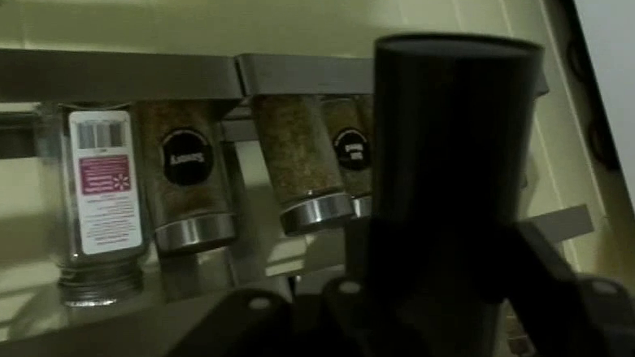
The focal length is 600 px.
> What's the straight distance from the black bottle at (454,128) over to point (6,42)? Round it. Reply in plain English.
approx 31 cm
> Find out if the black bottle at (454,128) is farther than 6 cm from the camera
Yes
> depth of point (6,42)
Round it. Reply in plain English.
The depth is 35 cm.
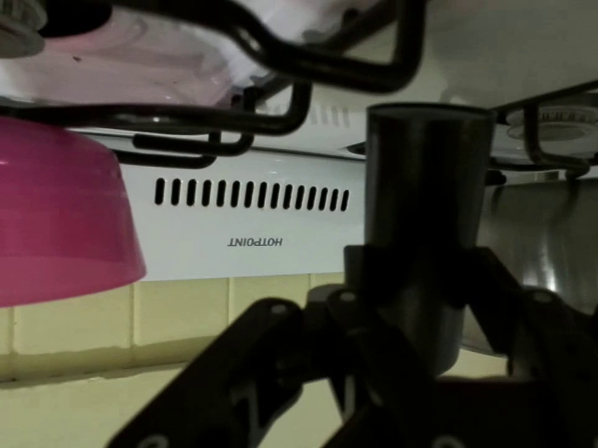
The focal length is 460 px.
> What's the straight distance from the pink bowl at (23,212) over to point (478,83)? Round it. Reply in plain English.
approx 16 cm
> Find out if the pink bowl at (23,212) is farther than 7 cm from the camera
Yes
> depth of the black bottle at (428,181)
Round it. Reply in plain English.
The depth is 13 cm.
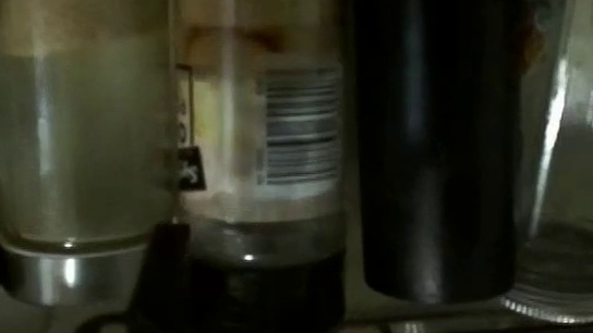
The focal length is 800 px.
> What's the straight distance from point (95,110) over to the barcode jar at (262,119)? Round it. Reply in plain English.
approx 4 cm
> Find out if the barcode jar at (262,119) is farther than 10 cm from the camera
Yes
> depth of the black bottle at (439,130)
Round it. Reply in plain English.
The depth is 19 cm.
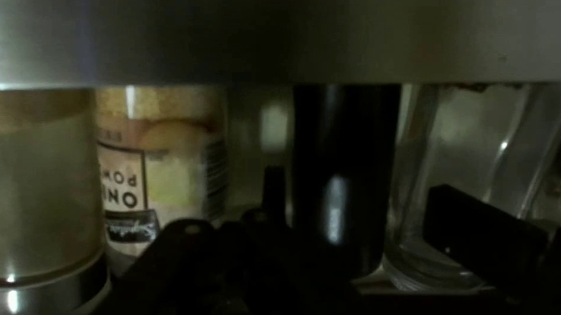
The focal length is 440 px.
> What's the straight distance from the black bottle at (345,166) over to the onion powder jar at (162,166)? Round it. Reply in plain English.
approx 6 cm
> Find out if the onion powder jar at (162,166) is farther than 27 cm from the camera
No
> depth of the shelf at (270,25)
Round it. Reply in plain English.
The depth is 9 cm.
